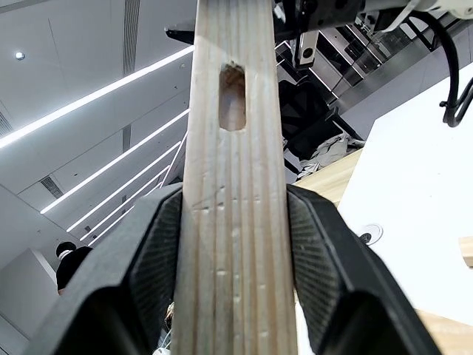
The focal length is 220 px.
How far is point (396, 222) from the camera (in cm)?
44.9
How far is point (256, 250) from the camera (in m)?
0.074
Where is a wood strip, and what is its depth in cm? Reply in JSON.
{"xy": [233, 296], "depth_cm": 7.1}
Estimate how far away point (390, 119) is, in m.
0.850
